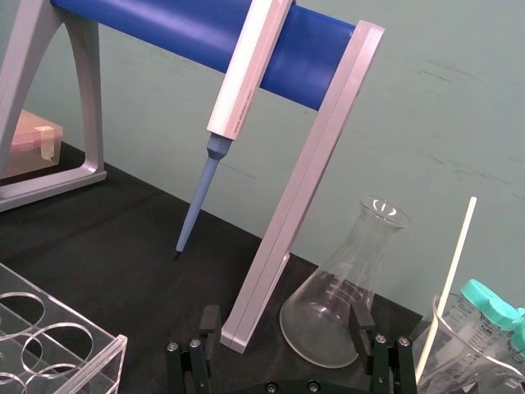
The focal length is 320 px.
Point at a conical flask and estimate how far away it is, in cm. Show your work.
Location: (316, 312)
Edge pixels: (308, 359), (372, 196)
Size in the image = sqrt((372 - 308)^2 + (359 - 196)^2) = 175 px
True size ≈ 15.5 cm
Distance = focal length * true size / size in the image = 320 * 15.5 / 175 = 28.3 cm
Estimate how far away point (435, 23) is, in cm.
51.9
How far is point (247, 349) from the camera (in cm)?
28.1
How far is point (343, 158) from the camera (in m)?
0.638
